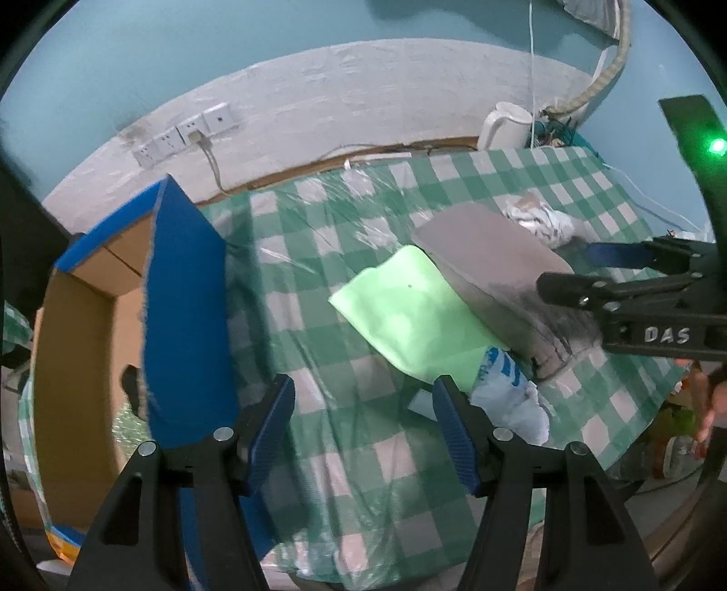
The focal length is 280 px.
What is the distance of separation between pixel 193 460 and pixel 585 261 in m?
0.399

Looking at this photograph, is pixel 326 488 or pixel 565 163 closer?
pixel 326 488

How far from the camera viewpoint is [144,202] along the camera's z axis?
0.603ft

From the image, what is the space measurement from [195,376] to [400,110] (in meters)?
0.863

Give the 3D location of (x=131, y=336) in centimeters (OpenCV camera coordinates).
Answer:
(-27.6, 3.6, 24.9)

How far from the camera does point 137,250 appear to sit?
22.9cm

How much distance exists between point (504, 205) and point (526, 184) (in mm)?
63

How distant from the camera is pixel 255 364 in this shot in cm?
21.8

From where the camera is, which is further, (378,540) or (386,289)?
(386,289)

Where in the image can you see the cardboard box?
(73, 318)

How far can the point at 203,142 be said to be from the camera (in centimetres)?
60.9

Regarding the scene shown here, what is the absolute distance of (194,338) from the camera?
0.559 ft

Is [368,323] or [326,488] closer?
[326,488]

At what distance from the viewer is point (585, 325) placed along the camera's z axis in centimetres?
15.9

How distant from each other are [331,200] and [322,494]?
0.277 meters

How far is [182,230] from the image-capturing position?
18.9cm

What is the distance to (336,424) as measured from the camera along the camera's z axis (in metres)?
0.197

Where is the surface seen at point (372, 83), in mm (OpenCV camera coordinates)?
(30, -615, 591)
